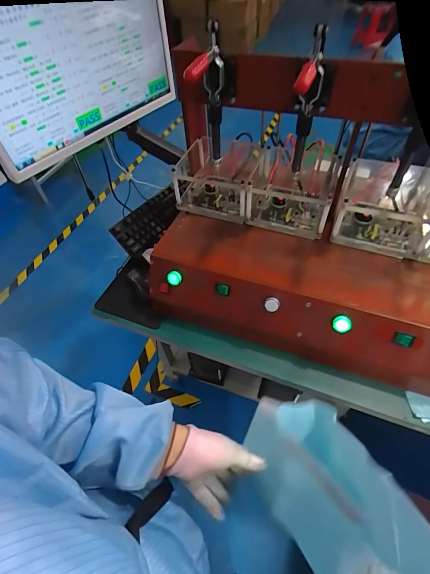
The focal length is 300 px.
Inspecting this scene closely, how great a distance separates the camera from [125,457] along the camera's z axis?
0.347 meters

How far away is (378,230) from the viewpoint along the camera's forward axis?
567 mm

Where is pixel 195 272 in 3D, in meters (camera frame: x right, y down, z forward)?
(-0.037, -0.027, 0.585)

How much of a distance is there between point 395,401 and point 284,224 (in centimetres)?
39.2

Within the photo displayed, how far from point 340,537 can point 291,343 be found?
30.8cm

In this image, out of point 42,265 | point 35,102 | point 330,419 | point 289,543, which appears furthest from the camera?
point 42,265

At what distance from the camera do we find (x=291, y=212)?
0.607m

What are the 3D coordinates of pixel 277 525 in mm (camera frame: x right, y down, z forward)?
(212, 811, 1031)

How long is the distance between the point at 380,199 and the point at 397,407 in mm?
390

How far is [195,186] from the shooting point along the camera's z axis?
0.661m

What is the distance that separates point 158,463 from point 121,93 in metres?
0.674

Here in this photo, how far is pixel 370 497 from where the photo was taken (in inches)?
12.48

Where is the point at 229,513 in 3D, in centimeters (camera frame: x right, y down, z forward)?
(5.4, 81.9, 109.6)

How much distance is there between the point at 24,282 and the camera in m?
1.955

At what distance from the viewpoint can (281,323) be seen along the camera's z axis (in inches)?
22.64

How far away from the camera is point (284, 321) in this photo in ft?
1.874

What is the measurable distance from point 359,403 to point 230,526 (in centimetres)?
84.0

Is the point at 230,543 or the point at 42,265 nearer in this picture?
the point at 230,543

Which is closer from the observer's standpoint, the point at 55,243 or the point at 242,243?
the point at 242,243

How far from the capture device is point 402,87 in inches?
16.95

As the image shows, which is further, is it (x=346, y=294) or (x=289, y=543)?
(x=289, y=543)

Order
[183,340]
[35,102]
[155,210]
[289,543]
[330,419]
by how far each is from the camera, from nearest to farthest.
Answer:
[330,419] < [35,102] < [183,340] < [155,210] < [289,543]

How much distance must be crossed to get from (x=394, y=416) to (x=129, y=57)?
836mm
